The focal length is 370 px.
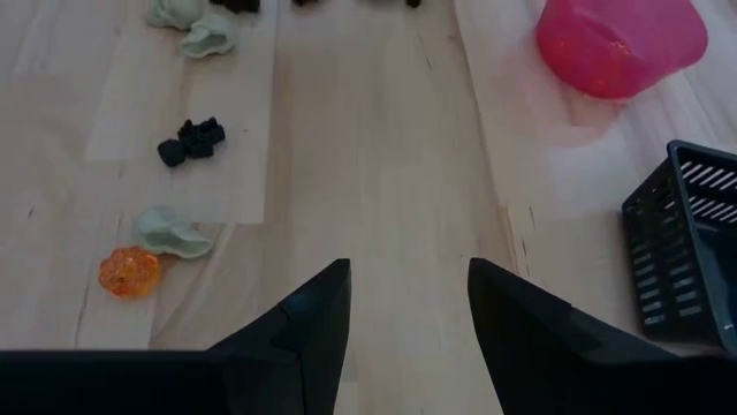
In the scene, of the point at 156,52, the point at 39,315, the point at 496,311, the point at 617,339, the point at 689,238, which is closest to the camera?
the point at 617,339

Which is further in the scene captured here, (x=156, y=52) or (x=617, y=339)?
(x=156, y=52)

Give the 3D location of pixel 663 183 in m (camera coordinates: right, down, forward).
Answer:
(0.161, -0.014, 0.205)

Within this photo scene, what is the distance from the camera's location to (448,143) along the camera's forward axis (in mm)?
242

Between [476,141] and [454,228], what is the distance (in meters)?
0.067

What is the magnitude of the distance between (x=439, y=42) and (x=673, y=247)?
0.200m

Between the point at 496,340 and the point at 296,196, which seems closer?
the point at 496,340

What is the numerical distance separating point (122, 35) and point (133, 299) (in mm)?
166

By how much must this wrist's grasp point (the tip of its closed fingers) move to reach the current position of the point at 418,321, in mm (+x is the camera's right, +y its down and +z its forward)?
(13, 39, 82)

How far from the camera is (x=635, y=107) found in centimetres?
29.4

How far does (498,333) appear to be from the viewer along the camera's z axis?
3.34 inches

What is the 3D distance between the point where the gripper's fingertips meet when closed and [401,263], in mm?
94

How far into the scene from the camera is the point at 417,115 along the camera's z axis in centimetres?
24.7

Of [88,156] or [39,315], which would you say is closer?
[39,315]

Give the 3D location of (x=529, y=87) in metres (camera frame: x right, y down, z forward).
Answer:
(0.117, -0.091, 0.279)

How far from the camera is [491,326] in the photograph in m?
0.088

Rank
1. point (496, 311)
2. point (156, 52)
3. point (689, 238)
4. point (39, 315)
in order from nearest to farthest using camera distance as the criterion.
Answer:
point (496, 311), point (39, 315), point (689, 238), point (156, 52)

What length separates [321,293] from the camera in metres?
0.082

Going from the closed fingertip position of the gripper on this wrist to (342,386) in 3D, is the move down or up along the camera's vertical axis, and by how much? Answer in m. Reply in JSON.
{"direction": "down", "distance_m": 0.063}

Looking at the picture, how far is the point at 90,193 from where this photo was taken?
18.6cm

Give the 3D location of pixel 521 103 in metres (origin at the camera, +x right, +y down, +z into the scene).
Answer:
(0.108, -0.076, 0.271)

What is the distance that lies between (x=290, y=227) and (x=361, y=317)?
0.194 feet

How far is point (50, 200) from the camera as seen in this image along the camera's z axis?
7.14 inches

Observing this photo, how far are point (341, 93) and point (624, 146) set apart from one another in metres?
0.209

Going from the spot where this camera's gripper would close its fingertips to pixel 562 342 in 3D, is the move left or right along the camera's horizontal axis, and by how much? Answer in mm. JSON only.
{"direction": "right", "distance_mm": 21}

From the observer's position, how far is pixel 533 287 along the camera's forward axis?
8.6cm

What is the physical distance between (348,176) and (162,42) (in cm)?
14.6
